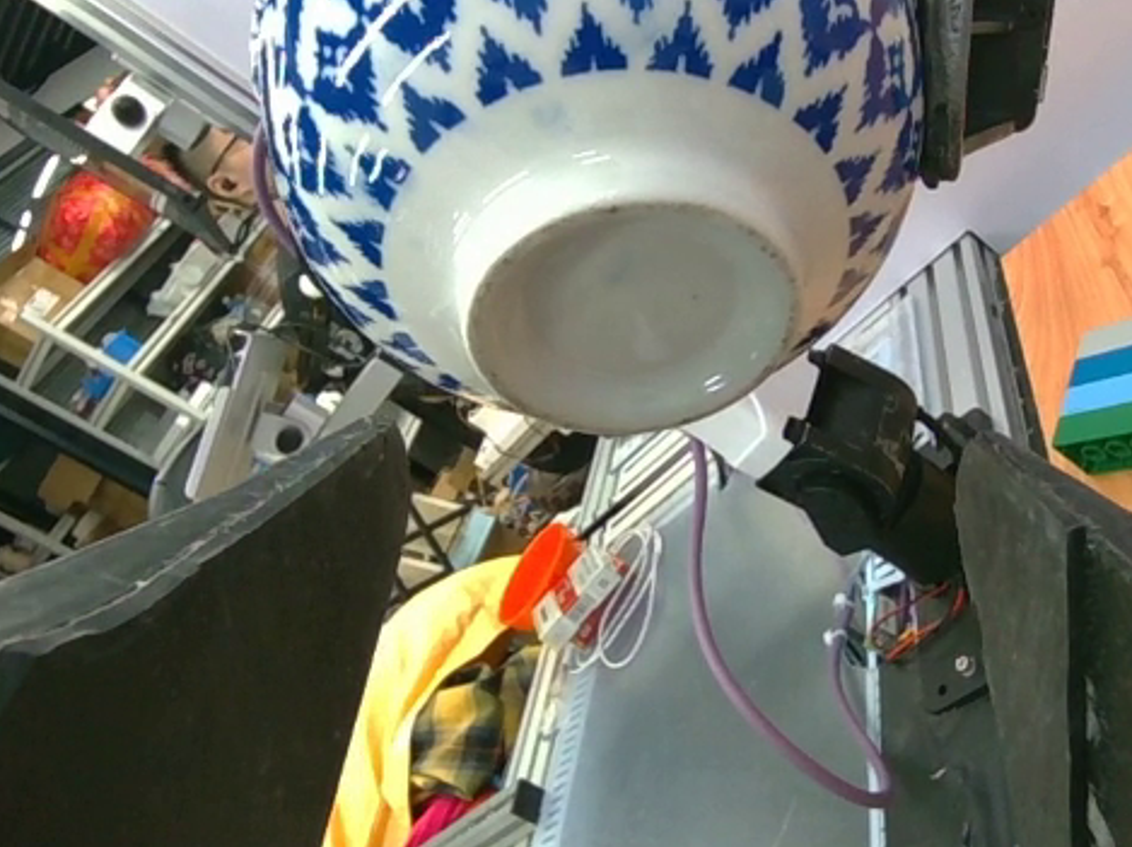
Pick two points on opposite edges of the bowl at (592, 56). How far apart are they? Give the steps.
Physical size ≈ 10.0 cm
Edge pixels: (259, 94), (920, 94)
Apparent size = 920 − 259 = 661 px
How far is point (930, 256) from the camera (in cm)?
86.8
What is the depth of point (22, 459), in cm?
398.9
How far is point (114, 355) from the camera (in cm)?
403.1
